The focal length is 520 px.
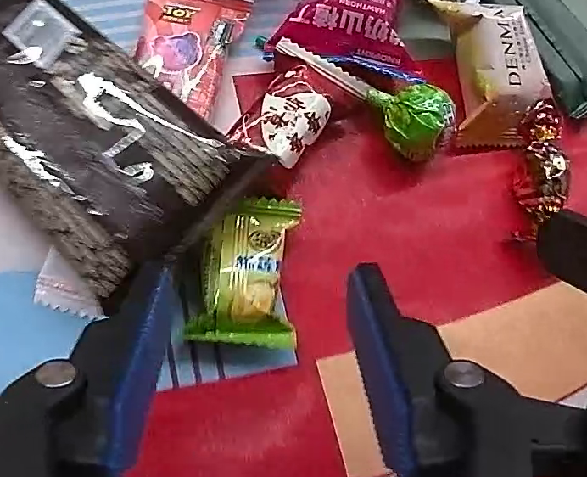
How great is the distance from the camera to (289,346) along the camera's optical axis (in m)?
0.138

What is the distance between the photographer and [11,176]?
0.132m

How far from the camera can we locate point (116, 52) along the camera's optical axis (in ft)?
0.469

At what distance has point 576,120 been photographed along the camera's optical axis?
205 millimetres

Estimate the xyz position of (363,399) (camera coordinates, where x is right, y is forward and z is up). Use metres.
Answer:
(0.020, 0.146, -0.047)

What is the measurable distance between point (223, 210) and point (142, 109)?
3.7cm

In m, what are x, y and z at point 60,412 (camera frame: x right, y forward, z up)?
(-0.035, 0.072, -0.028)

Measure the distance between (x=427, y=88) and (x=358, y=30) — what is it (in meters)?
0.032

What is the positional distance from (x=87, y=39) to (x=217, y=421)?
120mm

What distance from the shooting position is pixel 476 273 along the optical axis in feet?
0.550

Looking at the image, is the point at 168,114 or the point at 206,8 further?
the point at 206,8

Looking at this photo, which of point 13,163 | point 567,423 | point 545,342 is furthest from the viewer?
point 545,342

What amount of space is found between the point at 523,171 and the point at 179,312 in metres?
0.131

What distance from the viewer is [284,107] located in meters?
0.154

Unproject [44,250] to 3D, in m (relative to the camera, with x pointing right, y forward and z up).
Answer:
(-0.074, 0.143, -0.006)

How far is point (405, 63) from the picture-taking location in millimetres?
177

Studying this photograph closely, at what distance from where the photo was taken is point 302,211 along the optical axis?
6.01 inches

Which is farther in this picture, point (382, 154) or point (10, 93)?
point (382, 154)

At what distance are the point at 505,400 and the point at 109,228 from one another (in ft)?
0.323

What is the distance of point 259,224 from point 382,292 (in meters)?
0.049

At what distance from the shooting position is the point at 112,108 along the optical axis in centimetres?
13.7

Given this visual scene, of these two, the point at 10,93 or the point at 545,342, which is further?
the point at 545,342

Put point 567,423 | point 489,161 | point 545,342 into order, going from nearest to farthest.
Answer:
point 567,423, point 545,342, point 489,161
